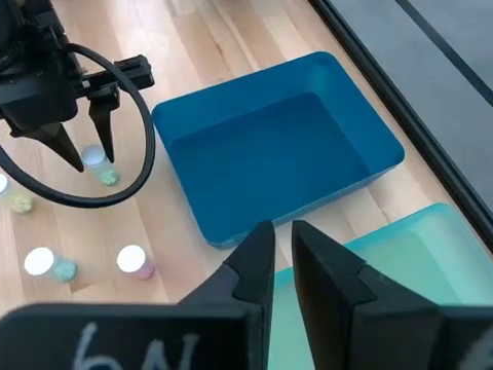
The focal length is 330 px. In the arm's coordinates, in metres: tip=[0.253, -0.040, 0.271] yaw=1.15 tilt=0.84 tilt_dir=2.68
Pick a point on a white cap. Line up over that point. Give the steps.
White cap: pixel (39, 260)
Where the gripper would land: (244, 323)
Gap right in the picture ≈ -0.195 m
Gap up in the picture ≈ 0.046 m
Picture right, in the arm's axes = (cos(yaw), sin(yaw)) = (cos(1.15), sin(1.15)) = (0.408, 0.913)
Picture up, in the arm's axes = (-sin(yaw), cos(yaw)) = (-0.913, 0.408)
Move = gap right × picture right + gap up × picture up = -0.195 × (0.408, 0.913) + 0.046 × (-0.913, 0.408) = (-0.122, -0.159) m
New position = tip + move = (0.253, -0.040) + (-0.122, -0.159) = (0.131, -0.199) m
Distance to move = √((-0.122)² + (-0.159)²) = 0.200 m
Lined up to begin with (within 0.02 m)? 0.200 ≥ 0.02, so no
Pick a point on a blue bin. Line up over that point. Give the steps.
Blue bin: pixel (279, 140)
Where the gripper would land: (244, 323)
Gap right in the picture ≈ 0.048 m
Gap up in the picture ≈ 0.236 m
Picture right, in the arm's axes = (cos(yaw), sin(yaw)) = (cos(1.15), sin(1.15)) = (0.408, 0.913)
Picture up, in the arm's axes = (-sin(yaw), cos(yaw)) = (-0.913, 0.408)
Move = gap right × picture right + gap up × picture up = 0.048 × (0.408, 0.913) + 0.236 × (-0.913, 0.408) = (-0.196, 0.140) m
New position = tip + move = (0.253, -0.040) + (-0.196, 0.140) = (0.057, 0.100) m
Distance to move = √((-0.196)² + 0.140²) = 0.241 m
Lined up to begin with (within 0.02 m)? 0.241 ≥ 0.02, so no
